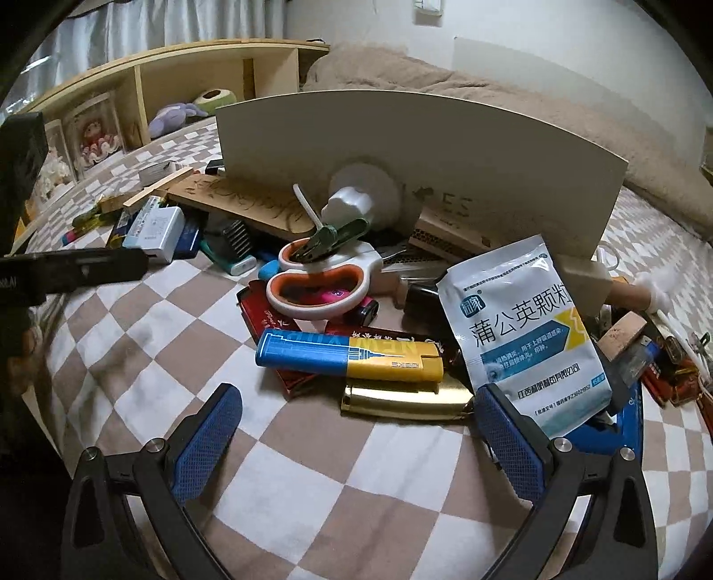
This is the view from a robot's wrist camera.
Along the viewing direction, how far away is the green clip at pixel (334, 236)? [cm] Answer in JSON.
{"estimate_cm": 12.8}
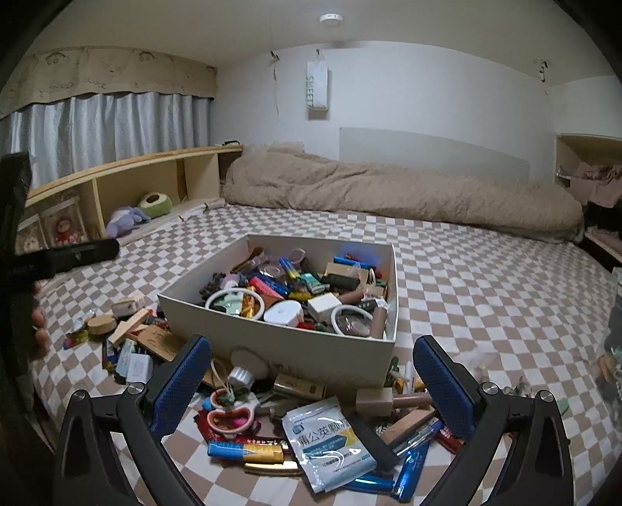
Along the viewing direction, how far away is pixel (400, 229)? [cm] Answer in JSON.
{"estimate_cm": 84.6}
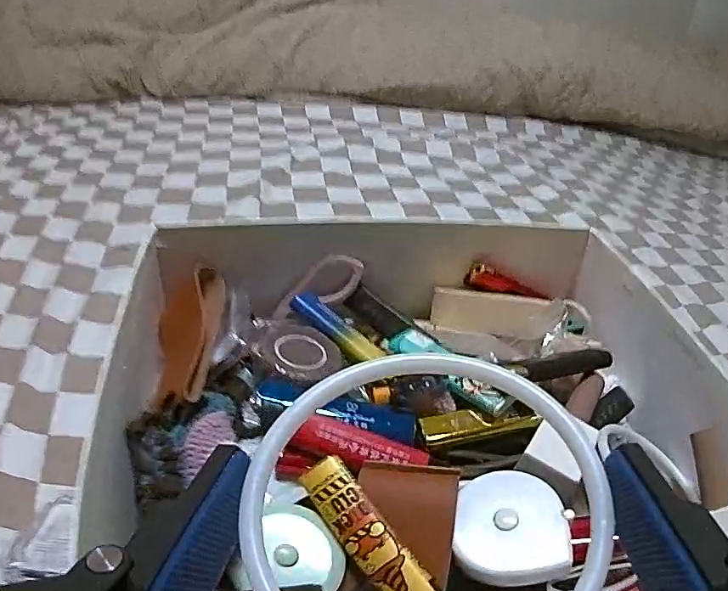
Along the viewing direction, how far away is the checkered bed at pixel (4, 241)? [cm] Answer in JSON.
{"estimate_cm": 44.1}
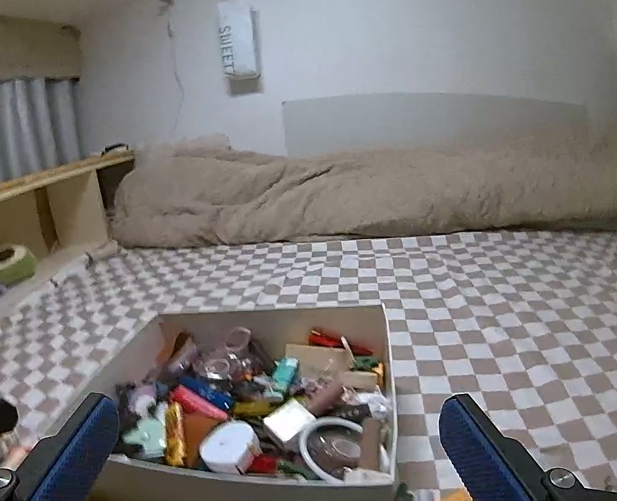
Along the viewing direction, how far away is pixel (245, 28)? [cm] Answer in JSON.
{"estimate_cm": 111.2}
